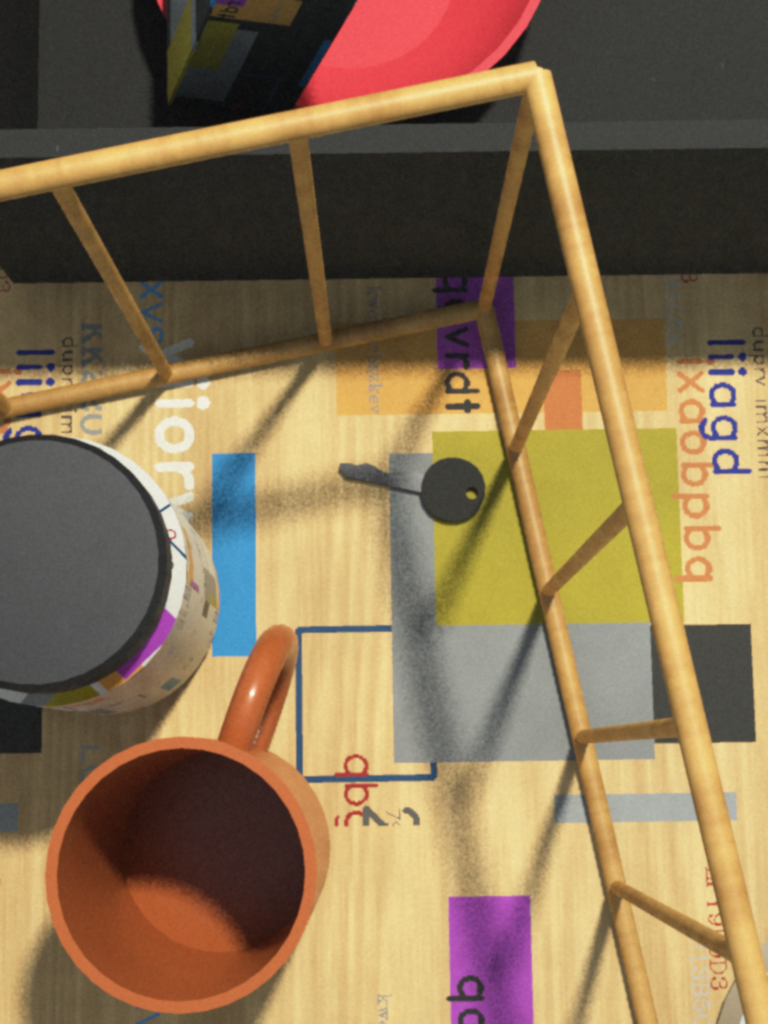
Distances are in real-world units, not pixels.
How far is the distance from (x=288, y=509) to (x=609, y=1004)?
19.0 centimetres

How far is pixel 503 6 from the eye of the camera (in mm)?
559

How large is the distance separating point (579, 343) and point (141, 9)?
0.189 m

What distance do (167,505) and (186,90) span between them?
13.4 cm

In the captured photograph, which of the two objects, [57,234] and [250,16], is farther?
[57,234]

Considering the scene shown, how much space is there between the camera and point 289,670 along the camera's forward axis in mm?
511

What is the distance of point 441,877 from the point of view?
543mm

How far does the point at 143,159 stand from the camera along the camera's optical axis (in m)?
0.367

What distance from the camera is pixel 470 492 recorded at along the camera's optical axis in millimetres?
561

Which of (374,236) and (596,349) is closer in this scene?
(596,349)

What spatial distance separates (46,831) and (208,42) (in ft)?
0.827

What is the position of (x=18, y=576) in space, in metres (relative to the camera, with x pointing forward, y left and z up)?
(0.436, 0.094, -0.017)

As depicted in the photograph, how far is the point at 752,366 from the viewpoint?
1.862 ft

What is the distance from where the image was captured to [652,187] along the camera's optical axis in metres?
0.482

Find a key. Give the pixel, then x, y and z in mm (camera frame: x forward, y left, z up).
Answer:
(432, 485), at (558, -16, 9)

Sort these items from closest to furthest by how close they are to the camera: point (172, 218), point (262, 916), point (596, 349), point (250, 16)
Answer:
point (596, 349) < point (250, 16) < point (172, 218) < point (262, 916)

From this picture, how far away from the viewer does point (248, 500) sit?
0.561m

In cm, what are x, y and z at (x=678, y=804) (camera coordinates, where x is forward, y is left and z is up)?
(54.7, -9.5, -9.5)
